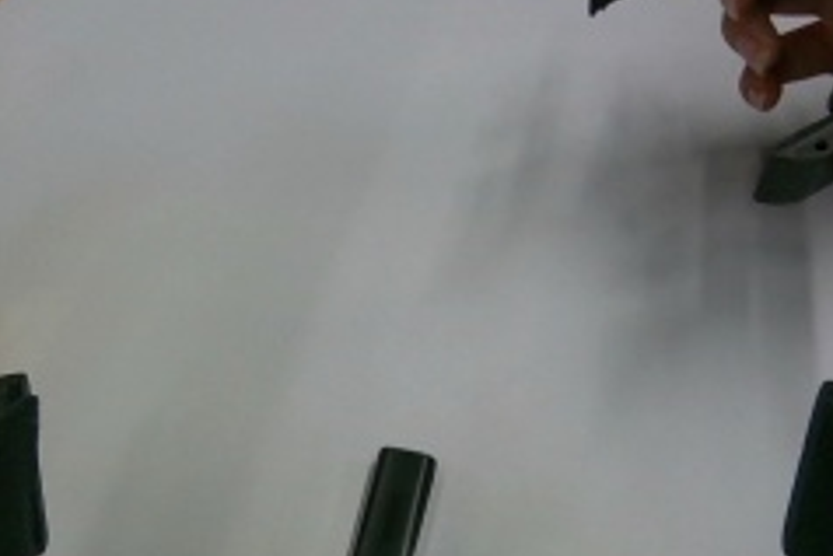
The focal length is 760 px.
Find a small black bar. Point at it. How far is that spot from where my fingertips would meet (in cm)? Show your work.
Where the fingertips would meet: pixel (407, 428), depth ≈ 11.4 cm
Small black bar: pixel (383, 547), depth ≈ 21.8 cm
Ahead = object depth - fingertip depth = 21.8 - 11.4 = 10.4 cm
Right of the fingertips ≈ 0.2 cm
Down from the fingertips ≈ 4.1 cm
Total distance = sqrt(ahead^2 + right^2 + down^2) = sqrt(10.4^2 + 0.2^2 + 4.1^2) = 11.2 cm
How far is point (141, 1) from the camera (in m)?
0.439
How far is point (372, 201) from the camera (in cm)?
32.4
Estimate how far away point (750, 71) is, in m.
0.265
